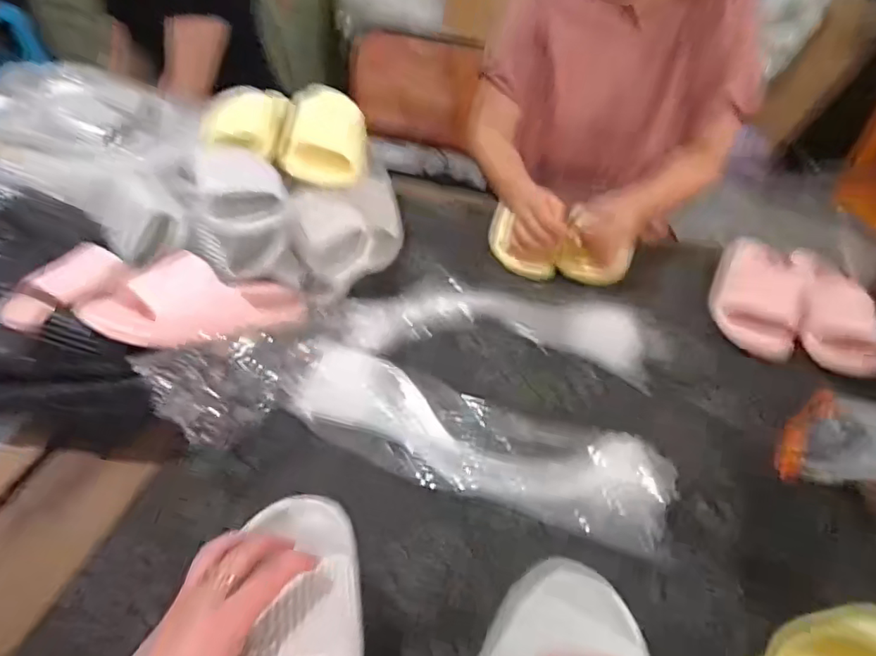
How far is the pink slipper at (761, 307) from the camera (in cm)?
86.5
